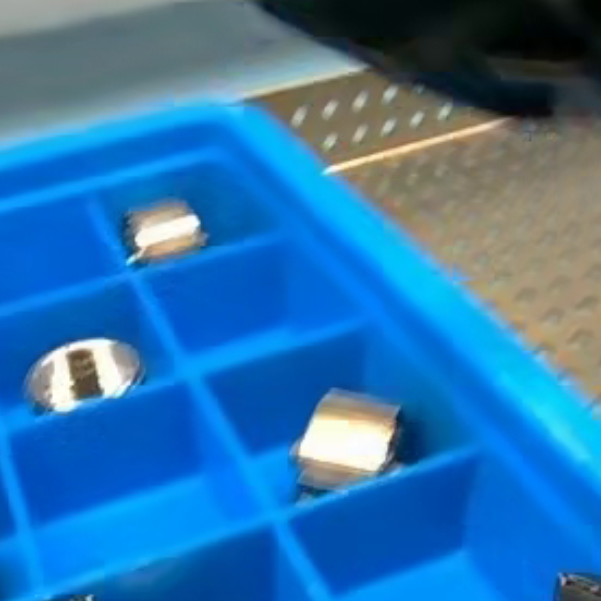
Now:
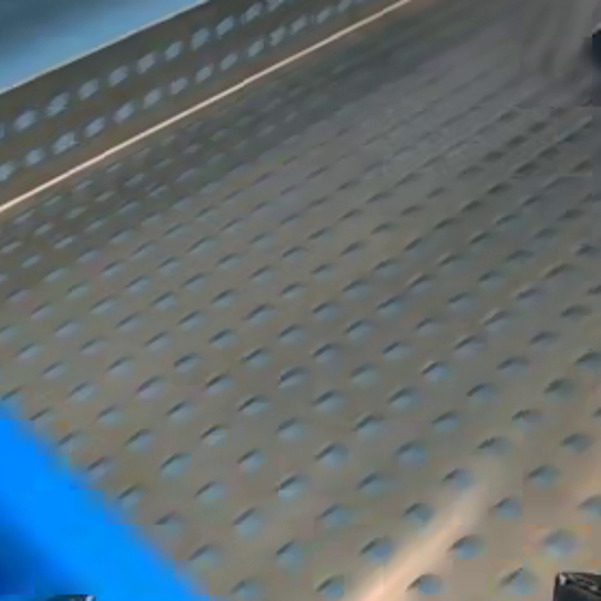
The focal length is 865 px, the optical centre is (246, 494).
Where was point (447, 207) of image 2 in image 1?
out of view
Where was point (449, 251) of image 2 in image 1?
out of view
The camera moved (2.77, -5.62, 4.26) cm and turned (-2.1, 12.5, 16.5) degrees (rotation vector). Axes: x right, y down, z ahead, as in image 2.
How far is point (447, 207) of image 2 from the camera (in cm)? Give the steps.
Match in image 1: out of view, so can't triangulate
Depth ≈ 32.2 cm
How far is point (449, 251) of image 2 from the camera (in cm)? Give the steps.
Match in image 1: out of view, so can't triangulate
Depth ≈ 30.5 cm
